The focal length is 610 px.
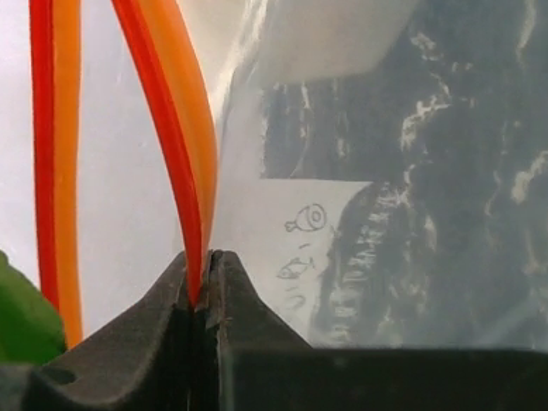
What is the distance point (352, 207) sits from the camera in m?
0.537

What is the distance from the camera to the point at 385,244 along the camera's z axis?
502 mm

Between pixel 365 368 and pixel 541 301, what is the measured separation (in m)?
0.372

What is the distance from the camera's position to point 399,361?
0.112ft

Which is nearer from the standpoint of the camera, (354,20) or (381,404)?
(381,404)

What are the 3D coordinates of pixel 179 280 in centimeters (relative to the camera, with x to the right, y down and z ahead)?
(-1.9, 1.5, 12.4)

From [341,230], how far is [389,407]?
0.527 m

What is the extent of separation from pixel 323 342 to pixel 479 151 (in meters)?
0.281

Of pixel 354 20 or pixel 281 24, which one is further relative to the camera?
pixel 354 20

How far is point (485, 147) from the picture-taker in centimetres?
39.6

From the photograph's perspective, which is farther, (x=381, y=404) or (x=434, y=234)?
(x=434, y=234)

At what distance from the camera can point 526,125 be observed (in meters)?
0.366

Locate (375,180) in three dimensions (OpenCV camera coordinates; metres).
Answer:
(0.081, -0.020, 0.502)

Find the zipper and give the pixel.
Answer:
(130, 19)

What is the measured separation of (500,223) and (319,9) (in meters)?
0.175

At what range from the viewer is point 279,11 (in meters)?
0.340

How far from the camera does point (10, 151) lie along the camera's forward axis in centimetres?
60.0

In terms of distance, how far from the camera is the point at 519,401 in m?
0.033
